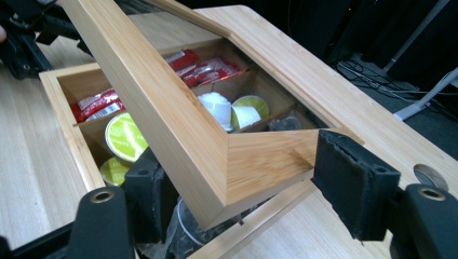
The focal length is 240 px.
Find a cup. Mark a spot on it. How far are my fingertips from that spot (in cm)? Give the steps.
Where the fingertips would meet: pixel (247, 147), depth ≈ 11.2 cm
Cup: pixel (245, 116), depth ≈ 25.4 cm
Forward = object depth - fingertip depth = 25.4 - 11.2 = 14.2 cm
Right of the fingertips ≈ 1.0 cm
Down from the fingertips ≈ -2.4 cm
Straight-line distance = √(forward² + right² + down²) = √(14.2² + 1.0² + (-2.4)²) = 14.4 cm
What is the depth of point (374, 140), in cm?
37.1
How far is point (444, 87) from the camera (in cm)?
159.6
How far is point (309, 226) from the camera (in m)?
0.257
